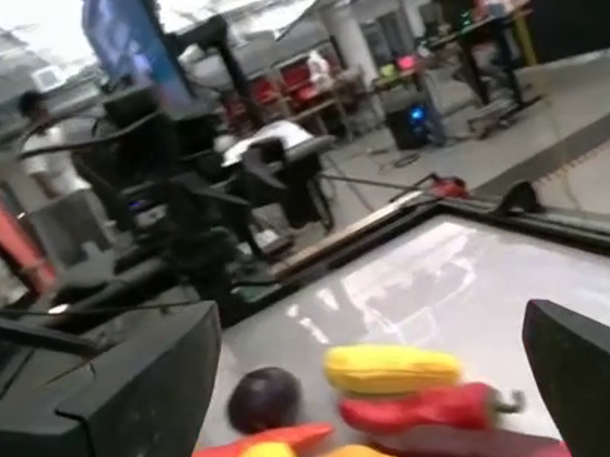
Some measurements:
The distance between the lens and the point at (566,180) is 308 centimeters.
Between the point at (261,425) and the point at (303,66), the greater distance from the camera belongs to the point at (303,66).
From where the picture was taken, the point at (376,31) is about 509 centimeters away.
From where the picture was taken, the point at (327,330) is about 56 centimeters away.
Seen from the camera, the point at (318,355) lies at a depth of 51 centimeters.
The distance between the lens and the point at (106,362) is 8 centimeters.
